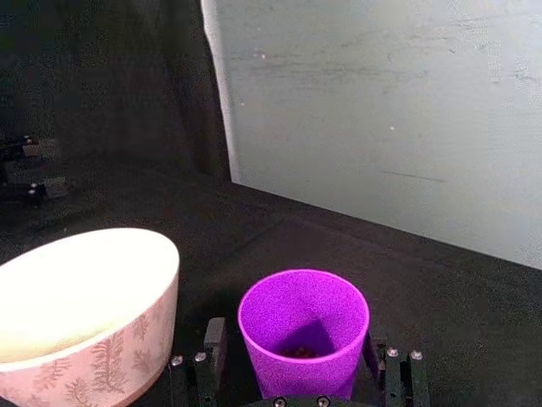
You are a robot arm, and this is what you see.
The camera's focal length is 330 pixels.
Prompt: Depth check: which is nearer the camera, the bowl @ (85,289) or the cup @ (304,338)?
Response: The cup is closest.

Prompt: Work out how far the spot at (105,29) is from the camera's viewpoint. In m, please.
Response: Roughly 0.739m.

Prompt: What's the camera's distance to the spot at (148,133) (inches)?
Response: The camera is 33.8in from the spot at (148,133).

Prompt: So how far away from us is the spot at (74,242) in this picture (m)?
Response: It's roughly 0.260m from the lens.

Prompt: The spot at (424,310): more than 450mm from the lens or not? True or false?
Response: false

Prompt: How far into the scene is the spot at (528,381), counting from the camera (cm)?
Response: It's about 21.7cm away.

